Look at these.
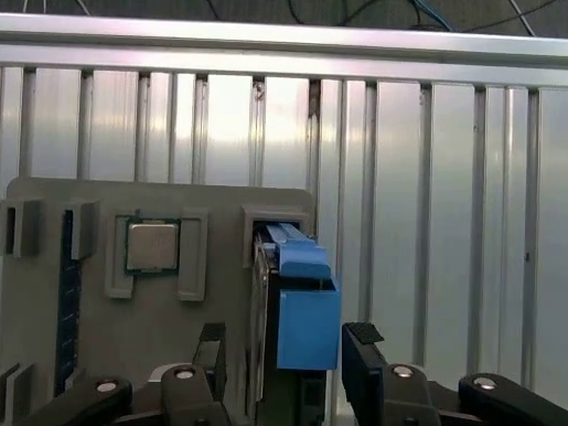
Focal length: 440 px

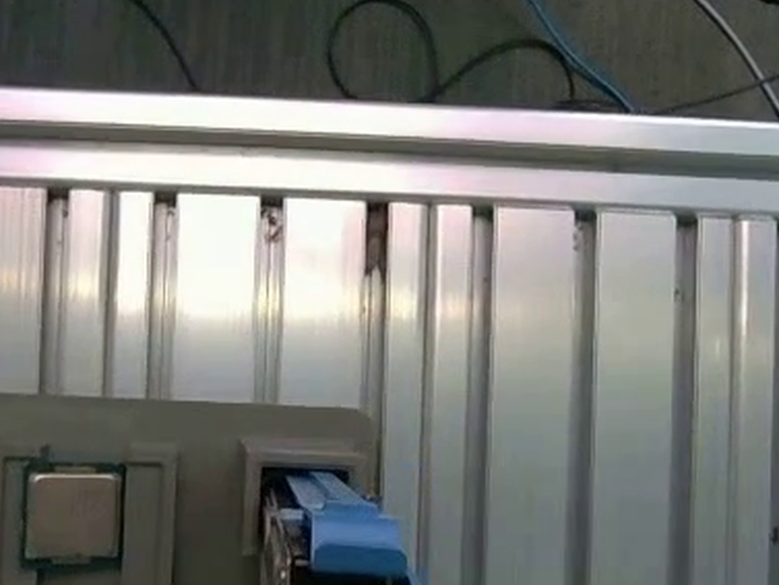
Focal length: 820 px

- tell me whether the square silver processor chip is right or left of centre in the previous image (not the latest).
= left
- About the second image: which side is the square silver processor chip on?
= left
